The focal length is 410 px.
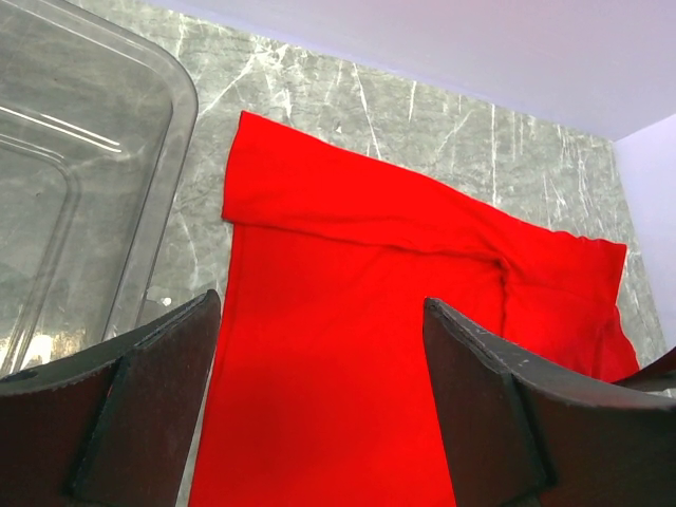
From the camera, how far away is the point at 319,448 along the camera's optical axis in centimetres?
35.2

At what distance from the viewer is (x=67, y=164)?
0.31 m

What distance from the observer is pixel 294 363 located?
1.175 feet

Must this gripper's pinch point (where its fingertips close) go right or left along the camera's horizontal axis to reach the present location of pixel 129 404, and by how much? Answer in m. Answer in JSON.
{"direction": "left", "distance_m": 0.038}

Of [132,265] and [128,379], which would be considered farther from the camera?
[132,265]

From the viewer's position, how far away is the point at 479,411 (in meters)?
0.09

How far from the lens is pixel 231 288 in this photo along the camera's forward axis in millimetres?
347

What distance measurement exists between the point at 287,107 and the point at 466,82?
0.913ft

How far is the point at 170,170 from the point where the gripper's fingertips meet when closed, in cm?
20.6

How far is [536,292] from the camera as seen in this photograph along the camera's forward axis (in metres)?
0.53

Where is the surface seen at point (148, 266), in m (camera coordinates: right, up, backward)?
(-0.127, -0.007, -0.277)

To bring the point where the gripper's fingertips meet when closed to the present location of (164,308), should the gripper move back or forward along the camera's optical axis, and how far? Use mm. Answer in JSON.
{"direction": "forward", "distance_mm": 169}

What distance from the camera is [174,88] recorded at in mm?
274

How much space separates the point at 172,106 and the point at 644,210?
80.4 cm

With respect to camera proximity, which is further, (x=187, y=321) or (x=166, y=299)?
(x=166, y=299)

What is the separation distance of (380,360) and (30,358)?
281 mm

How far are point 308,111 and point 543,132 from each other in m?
0.42

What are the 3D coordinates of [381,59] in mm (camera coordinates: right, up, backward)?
(54, 237, -495)

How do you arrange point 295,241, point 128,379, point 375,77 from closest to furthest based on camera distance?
point 128,379 → point 295,241 → point 375,77

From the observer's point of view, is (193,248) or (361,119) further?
(361,119)

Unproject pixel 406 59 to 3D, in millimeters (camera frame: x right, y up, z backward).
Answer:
(85, 240, -502)

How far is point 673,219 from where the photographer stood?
0.70 m

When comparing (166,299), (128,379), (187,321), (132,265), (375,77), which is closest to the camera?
(128,379)

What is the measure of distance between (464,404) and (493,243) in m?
0.44

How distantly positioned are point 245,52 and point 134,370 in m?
0.40

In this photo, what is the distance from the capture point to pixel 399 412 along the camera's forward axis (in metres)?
0.40

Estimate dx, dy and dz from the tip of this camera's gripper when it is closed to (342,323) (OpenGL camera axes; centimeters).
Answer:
(1.2, -4.6, -24.1)
